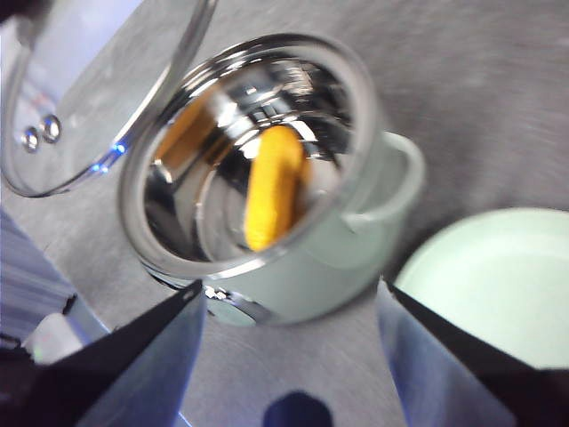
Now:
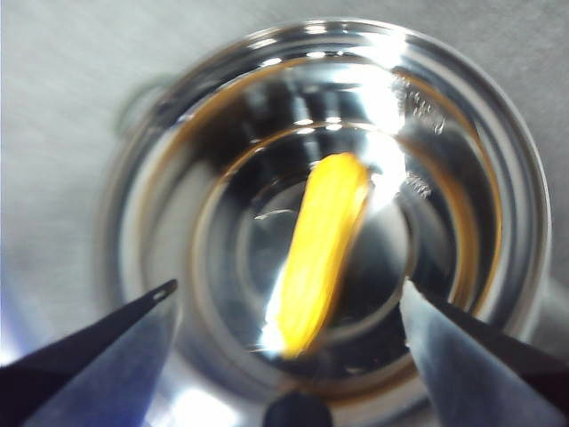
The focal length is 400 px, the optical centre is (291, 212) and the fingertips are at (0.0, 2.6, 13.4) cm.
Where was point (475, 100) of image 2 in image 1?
[317, 51]
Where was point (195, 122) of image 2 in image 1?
[180, 125]
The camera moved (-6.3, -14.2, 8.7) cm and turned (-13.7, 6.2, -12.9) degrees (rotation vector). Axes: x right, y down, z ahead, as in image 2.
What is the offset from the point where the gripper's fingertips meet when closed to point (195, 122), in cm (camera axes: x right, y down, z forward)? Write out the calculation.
In image 1: (180, 125)
Lens distortion: small
Corrected for the turn = (180, 125) rotated by (13.7, -6.2, 12.9) degrees = (156, -20)
Disparity in y = -20 - 122 = -142 px
Pixels from centre = -20 - 212 = -232 px
Depth = (focal length * move down - pixels from centre * move ahead) / disparity = (400 * (-14.2) - (-232) * 8.7) / (-142) = (-5680 - (-2018.4)) / (-142) = -3661.6 / (-142) = 25.8 cm
Right of the camera = (x - centre x) * depth / focal length = (195 - 291) * 25.8 / 400 = -6.2 cm
Down from the camera = (y - centre y) * depth / focal length = (122 - 212) * 25.8 / 400 = -5.8 cm
From the fingertips = (right, down, depth) - fingertips = (-6.2, -5.8, 25.8) - (0.0, 2.6, 13.4) = (-6.2, -8.4, 12.4) cm
Between the fingers? no
